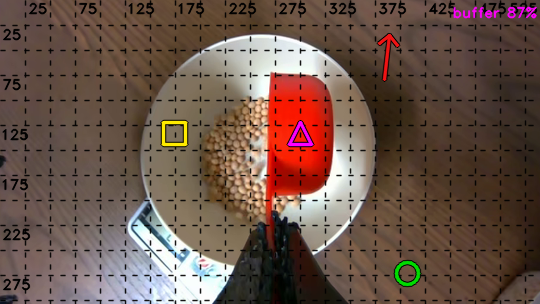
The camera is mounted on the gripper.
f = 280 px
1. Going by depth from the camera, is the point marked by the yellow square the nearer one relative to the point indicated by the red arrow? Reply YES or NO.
YES.
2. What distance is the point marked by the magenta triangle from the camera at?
About 10 cm.
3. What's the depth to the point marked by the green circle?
About 26 cm.
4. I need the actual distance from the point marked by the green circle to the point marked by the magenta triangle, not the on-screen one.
About 23 cm.
